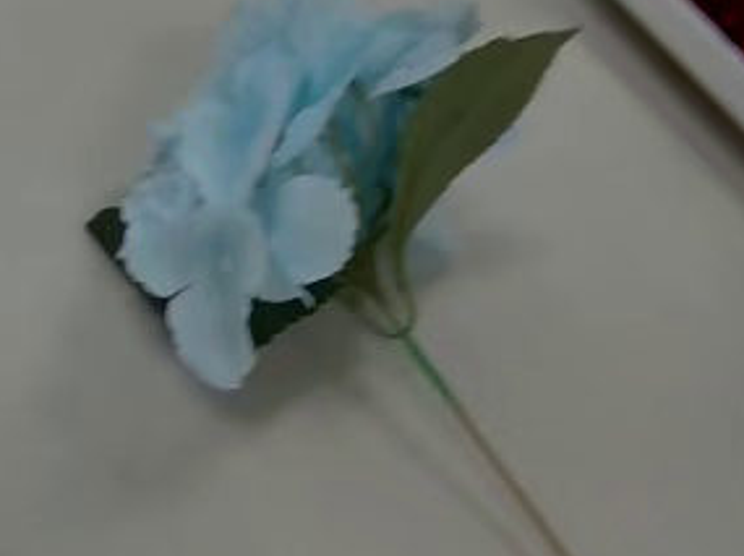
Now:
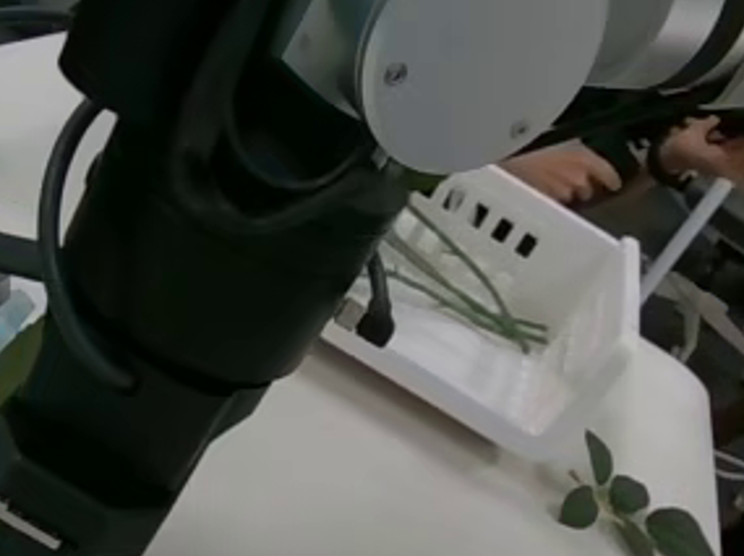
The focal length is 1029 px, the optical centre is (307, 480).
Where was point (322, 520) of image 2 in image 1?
[708, 360]
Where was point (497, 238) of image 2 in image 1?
out of view
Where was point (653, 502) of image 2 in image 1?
out of view
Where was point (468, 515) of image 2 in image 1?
out of view
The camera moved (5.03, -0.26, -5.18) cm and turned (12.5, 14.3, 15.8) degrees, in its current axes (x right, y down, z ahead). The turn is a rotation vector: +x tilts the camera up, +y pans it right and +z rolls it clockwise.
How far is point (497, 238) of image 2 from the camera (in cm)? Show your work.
Match in image 1: out of view, so can't triangulate
Depth by eye ≈ 89.1 cm
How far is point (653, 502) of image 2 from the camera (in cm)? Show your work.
Match in image 1: out of view, so can't triangulate
Depth by eye ≈ 78.9 cm
